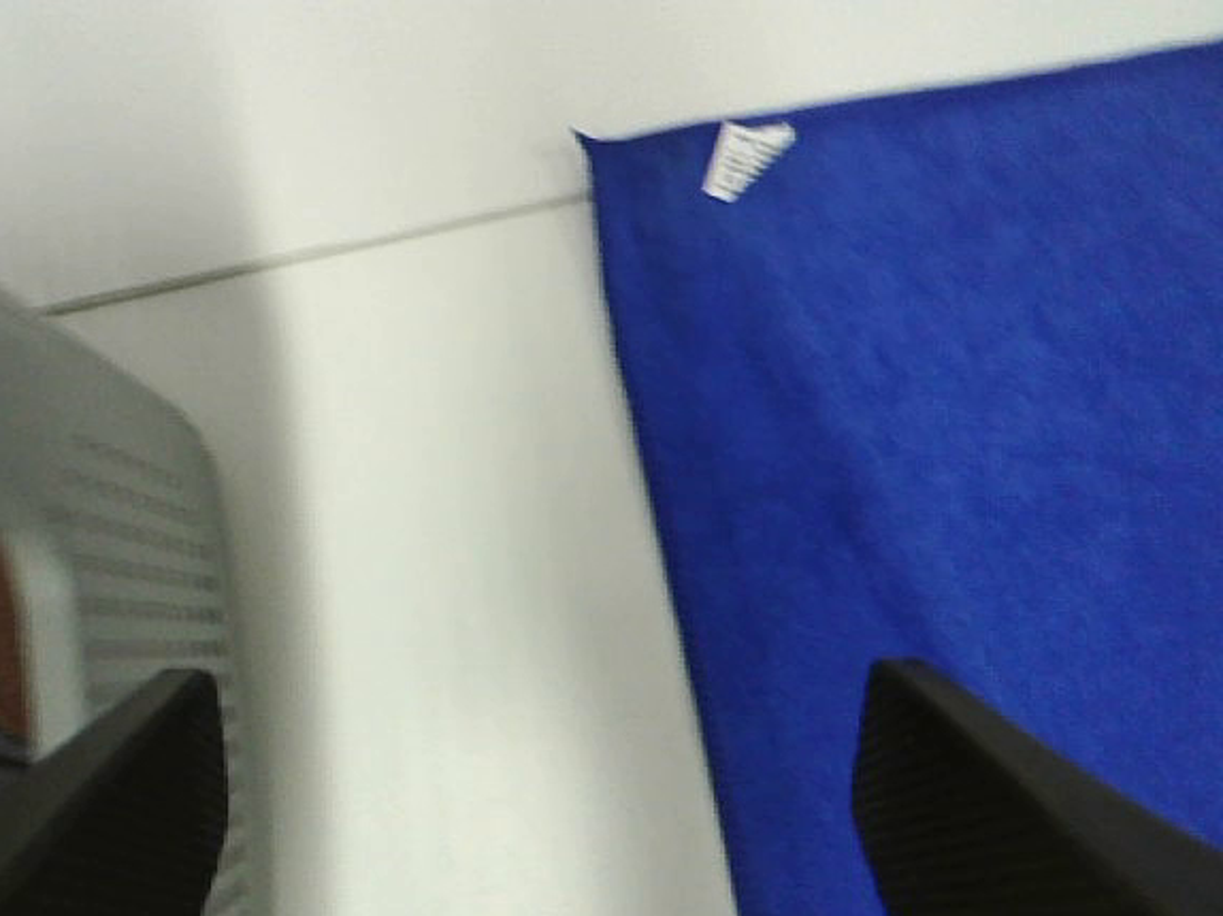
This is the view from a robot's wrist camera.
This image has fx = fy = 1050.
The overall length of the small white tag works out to 33 mm.
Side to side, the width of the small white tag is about 22 mm.
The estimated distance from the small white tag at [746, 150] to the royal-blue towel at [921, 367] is 103 mm.
